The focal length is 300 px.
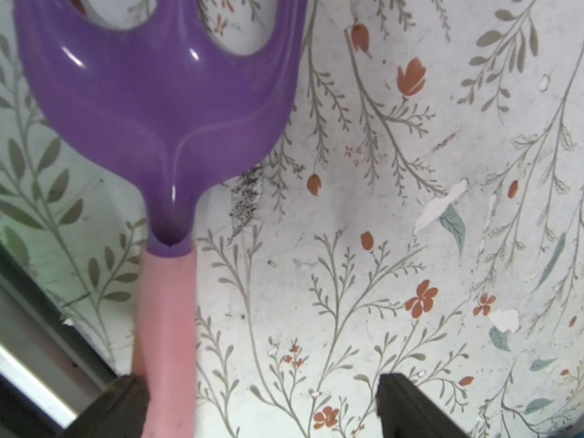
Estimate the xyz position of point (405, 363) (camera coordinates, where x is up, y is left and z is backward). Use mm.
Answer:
(-72, -60, -167)

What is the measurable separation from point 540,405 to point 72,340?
0.981ft

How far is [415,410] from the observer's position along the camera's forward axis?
0.07 m

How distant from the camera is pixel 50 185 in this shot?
84mm

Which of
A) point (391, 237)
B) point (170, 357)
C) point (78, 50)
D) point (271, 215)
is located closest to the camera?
point (78, 50)

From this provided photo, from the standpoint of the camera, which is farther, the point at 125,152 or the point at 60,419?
the point at 60,419

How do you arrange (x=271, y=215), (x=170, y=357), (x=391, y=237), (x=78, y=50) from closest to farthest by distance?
(x=78, y=50), (x=170, y=357), (x=271, y=215), (x=391, y=237)

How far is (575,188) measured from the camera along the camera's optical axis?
0.16m

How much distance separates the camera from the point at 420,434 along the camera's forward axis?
0.07 meters

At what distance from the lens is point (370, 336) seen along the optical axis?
15.2 centimetres

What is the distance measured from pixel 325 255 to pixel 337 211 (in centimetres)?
1.8

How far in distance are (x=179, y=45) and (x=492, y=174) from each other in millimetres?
138

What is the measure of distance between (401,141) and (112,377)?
0.14 meters

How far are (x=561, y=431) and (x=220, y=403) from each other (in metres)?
0.29

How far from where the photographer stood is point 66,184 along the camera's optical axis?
0.09 metres

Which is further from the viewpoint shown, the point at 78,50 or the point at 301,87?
the point at 301,87

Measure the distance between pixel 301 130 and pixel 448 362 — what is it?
0.505 ft

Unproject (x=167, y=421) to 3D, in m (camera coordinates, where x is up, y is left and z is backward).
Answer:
(-0.061, 0.040, -0.094)

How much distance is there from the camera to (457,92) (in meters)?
0.12

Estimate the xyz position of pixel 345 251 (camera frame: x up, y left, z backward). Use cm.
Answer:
(-1.3, -2.1, -12.9)

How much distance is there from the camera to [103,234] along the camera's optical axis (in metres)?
0.09

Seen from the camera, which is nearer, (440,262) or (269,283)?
(269,283)

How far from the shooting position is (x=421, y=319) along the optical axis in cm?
16.0
